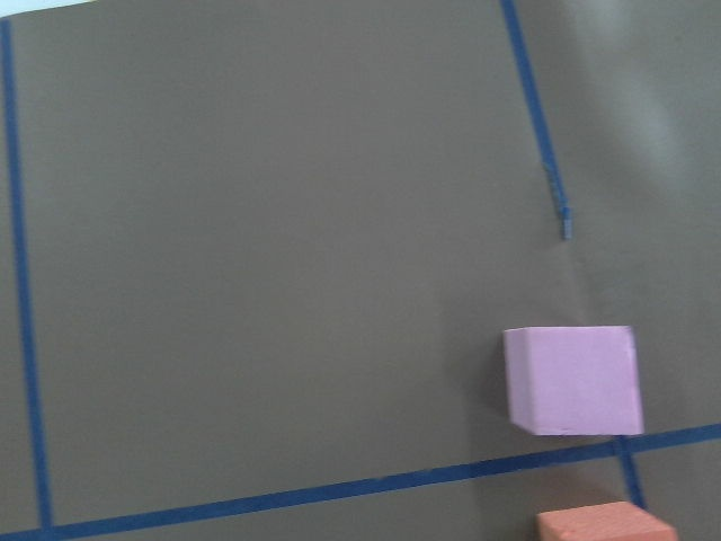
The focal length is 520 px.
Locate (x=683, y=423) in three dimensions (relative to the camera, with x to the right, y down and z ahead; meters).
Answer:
(0.215, 0.100, 0.347)

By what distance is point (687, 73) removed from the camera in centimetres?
38.3

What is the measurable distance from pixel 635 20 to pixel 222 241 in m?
0.353

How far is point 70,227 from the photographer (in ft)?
1.329

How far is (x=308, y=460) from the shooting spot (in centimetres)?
36.6

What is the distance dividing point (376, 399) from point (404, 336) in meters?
0.048

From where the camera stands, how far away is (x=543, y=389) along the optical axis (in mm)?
315

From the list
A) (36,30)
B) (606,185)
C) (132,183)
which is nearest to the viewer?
(606,185)

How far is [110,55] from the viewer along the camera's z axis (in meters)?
0.424

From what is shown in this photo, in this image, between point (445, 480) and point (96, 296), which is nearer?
point (445, 480)

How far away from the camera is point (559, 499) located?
347mm

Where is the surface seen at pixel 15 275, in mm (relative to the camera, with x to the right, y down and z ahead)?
(-267, 2, 403)

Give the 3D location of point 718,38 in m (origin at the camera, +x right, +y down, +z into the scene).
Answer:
(0.266, -0.174, 0.385)

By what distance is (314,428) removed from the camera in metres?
0.369

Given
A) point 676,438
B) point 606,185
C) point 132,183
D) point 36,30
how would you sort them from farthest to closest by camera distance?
point 36,30
point 132,183
point 606,185
point 676,438

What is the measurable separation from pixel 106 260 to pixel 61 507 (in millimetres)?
182

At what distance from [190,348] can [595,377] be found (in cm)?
27.4

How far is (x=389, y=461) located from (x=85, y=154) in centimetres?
33.0

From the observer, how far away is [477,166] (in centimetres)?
38.6

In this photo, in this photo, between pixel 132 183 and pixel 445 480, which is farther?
pixel 132 183

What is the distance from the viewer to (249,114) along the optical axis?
40.7 centimetres

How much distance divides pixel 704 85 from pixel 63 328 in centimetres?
50.9

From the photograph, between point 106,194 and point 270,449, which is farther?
point 106,194
